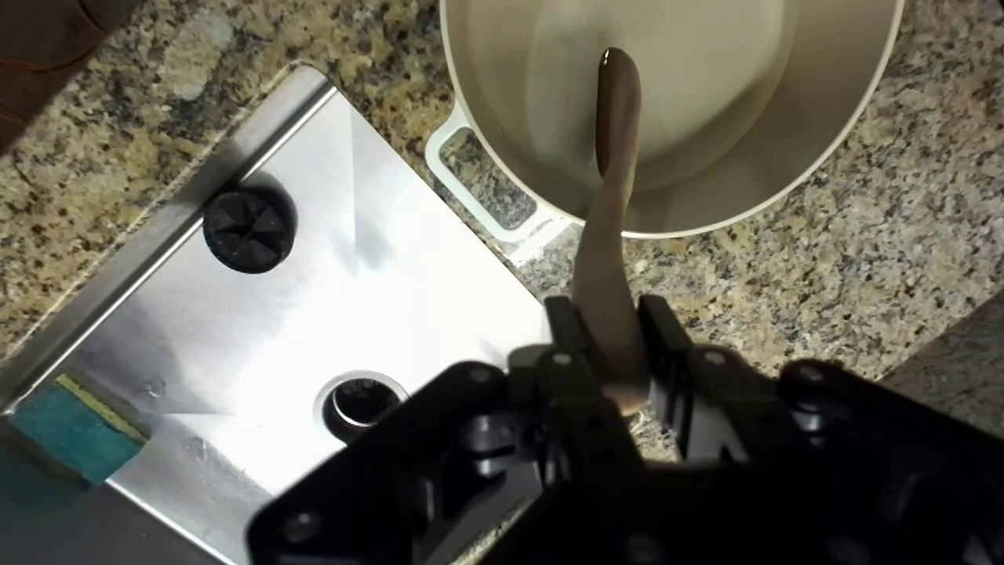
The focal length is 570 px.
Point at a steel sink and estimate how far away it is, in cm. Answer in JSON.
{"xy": [314, 258], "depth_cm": 59.6}
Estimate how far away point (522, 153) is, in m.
0.40
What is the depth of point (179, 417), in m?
0.65
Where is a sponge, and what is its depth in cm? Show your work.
Position in the image: (79, 428)
Opposite edges: (34, 395), (120, 466)
Apparent span = √((120 - 34)² + (466 - 395)²) = 112 px
Physical span ≈ 11.2 cm
Distance from the camera = focal length · physical span / apparent span = 570 · 11.2 / 112 = 57.0 cm
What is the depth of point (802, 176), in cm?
33.3
